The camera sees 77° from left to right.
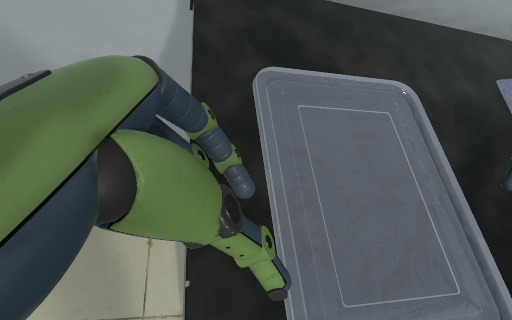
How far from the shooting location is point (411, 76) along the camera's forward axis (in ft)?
1.217

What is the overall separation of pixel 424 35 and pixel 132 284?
2.829ft

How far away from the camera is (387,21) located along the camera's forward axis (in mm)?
418

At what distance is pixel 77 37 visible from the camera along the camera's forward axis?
0.450 metres

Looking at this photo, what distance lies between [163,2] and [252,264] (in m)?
0.380

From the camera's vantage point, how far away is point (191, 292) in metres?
0.197

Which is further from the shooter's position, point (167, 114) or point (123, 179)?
point (167, 114)

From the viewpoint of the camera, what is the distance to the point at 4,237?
0.165 feet

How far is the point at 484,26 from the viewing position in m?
0.488

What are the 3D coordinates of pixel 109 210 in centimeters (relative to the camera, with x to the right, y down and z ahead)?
(-3.5, 1.2, 7.6)

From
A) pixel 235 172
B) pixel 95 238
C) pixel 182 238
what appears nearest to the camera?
pixel 182 238

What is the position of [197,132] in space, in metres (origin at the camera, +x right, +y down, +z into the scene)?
(-0.032, -0.015, 0.176)

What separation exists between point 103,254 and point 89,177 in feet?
3.046

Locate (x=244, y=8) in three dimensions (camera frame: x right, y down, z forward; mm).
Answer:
(-13, -166, 351)

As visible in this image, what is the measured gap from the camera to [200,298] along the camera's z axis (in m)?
0.196

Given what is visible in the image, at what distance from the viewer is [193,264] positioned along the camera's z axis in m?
0.205

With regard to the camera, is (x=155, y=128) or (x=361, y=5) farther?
(x=361, y=5)

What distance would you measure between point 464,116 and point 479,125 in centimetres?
1.9

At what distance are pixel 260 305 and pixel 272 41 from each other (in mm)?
254

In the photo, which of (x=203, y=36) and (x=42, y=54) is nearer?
(x=203, y=36)

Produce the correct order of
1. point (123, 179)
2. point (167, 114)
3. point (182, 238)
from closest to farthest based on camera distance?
1. point (123, 179)
2. point (182, 238)
3. point (167, 114)

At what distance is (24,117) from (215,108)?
212 millimetres

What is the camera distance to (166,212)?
0.088m
